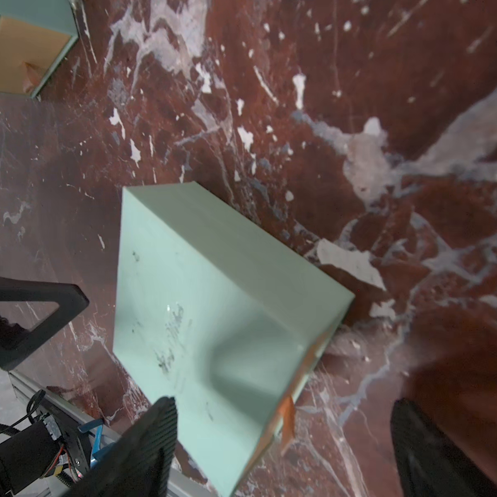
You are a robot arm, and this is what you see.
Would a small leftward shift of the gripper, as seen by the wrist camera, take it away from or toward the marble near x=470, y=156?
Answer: away from
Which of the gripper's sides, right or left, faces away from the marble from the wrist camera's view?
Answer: left
